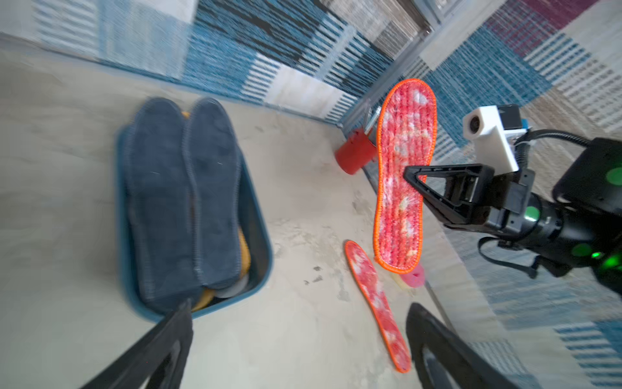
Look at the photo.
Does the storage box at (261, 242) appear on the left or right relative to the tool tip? Left.
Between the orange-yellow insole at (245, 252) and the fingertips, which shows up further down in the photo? The fingertips.
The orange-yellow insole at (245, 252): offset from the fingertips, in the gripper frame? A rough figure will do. Left: 81 mm, down: 131 mm, forward: 180 mm.
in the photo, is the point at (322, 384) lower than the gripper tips Yes.
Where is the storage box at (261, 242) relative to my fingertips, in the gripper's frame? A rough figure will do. Left: 58 mm, down: 118 mm, forward: 186 mm.
